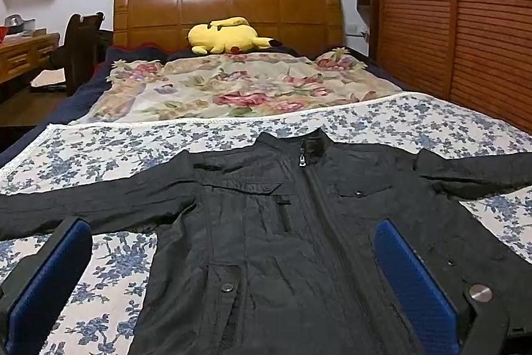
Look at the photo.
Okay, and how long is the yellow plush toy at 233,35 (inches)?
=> 14.4
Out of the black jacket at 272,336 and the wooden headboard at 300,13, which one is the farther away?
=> wooden headboard
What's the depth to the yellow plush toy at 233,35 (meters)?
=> 1.815
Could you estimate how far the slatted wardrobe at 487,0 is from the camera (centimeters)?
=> 86.1
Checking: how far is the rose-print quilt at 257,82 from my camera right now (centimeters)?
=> 144.7
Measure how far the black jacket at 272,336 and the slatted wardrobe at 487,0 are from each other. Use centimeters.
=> 118.9
